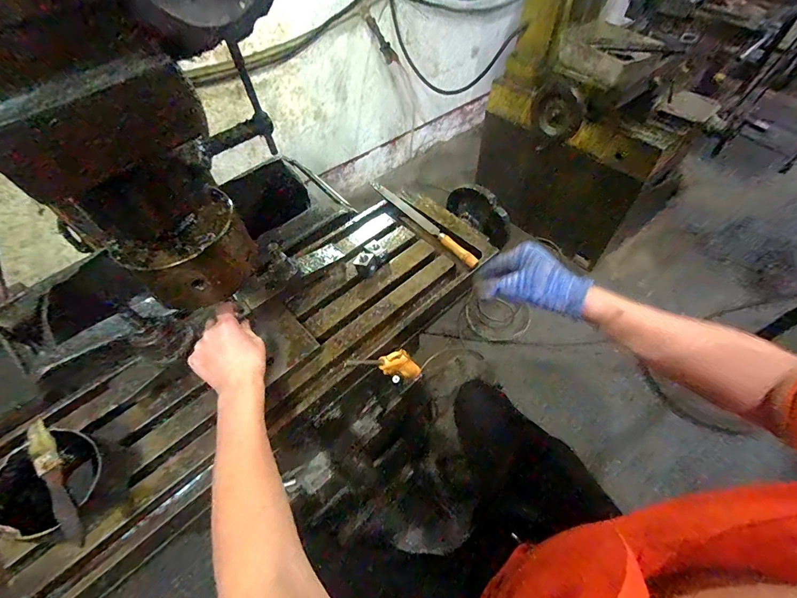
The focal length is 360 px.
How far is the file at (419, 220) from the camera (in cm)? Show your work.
Opposite edges: (373, 182), (476, 267)
Actual size parallel to the image plane ≈ 24.6 cm
Apparent size = √((476 - 373)² + (267 - 182)²) = 134 px
Depth = focal length × actual size / apparent size = 360 × 24.6 / 134 = 66.1 cm
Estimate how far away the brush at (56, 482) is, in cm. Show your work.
Opposite edges: (32, 423), (80, 546)
Actual size parallel to the image plane ≈ 14.7 cm
Apparent size = √((80 - 32)² + (546 - 423)²) = 132 px
Depth = focal length × actual size / apparent size = 360 × 14.7 / 132 = 40.1 cm
